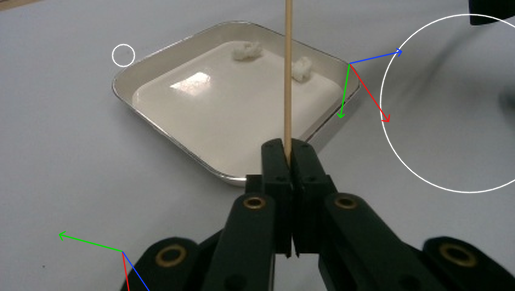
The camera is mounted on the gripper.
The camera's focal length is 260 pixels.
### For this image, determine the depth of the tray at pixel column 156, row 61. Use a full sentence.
The tray at pixel column 156, row 61 appears at a camera distance of 220 millimeters.

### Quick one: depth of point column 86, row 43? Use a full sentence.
Measured from the camera, point column 86, row 43 is 260 millimeters away.

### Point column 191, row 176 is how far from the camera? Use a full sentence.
From where the picture was taken, point column 191, row 176 is about 164 millimeters away.

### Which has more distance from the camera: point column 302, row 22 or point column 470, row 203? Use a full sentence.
Seen from the camera, of point column 470, row 203 and point column 302, row 22 the further one is point column 302, row 22.

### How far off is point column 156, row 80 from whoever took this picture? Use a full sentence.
The camera's distance to point column 156, row 80 comes out to 222 millimeters.

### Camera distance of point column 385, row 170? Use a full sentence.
The camera's distance to point column 385, row 170 comes out to 173 millimeters.

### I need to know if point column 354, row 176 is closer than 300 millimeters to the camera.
yes

